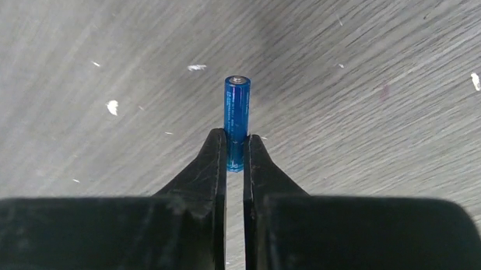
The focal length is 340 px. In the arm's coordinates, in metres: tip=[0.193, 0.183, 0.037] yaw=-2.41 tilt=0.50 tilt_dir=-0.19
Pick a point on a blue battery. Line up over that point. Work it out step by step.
Blue battery: pixel (236, 83)
Going straight down, the gripper lands at: (256, 111)
Gap right in the image: about 0.000 m
Gap up in the image: about 0.030 m
Image right, in the arm's axes = (cos(yaw), sin(yaw)) = (cos(-2.41), sin(-2.41)) = (-0.744, -0.668)
Image up, in the arm's axes = (-sin(yaw), cos(yaw)) = (0.668, -0.744)
Move = gap right * image right + gap up * image up = 0.000 * (-0.744, -0.668) + 0.030 * (0.668, -0.744) = (0.020, -0.022) m
Target = tip + move = (0.193, 0.183) + (0.020, -0.022) = (0.213, 0.161) m
Distance to move = sqrt(0.020^2 + (-0.022)^2) = 0.030 m
Lined up before the move (within 0.02 m)? 0.030 >= 0.02, so no
